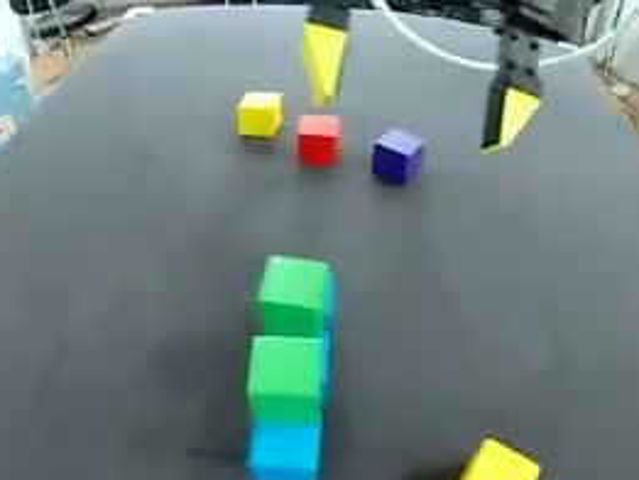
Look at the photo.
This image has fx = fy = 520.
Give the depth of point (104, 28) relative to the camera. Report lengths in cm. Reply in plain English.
From the lens, point (104, 28) is about 275.4 cm away.
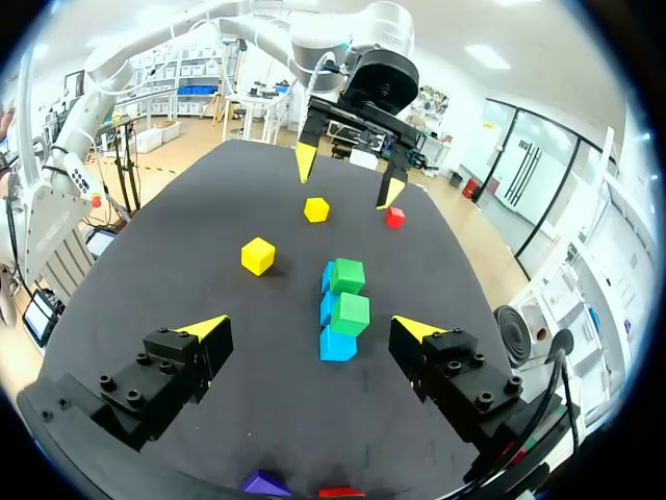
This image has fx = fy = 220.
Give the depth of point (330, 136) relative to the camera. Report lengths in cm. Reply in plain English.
From the lens, point (330, 136) is about 353.2 cm away.
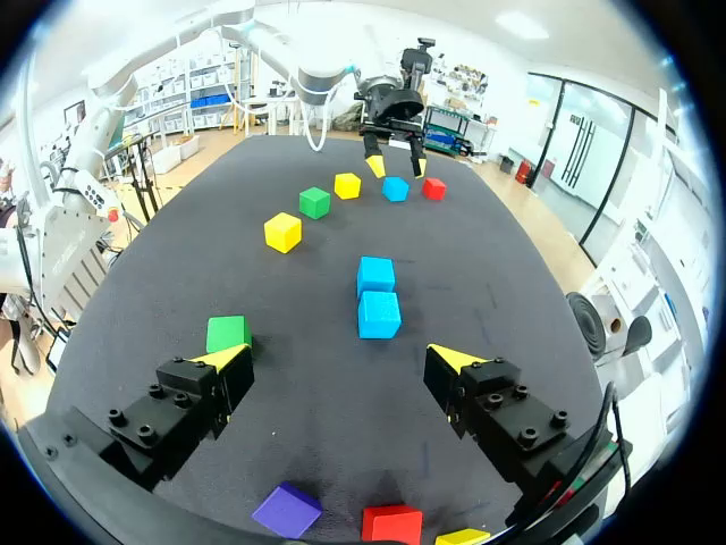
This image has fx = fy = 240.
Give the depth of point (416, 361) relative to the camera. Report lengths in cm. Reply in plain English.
From the lens, point (416, 361) is about 18.9 cm away.
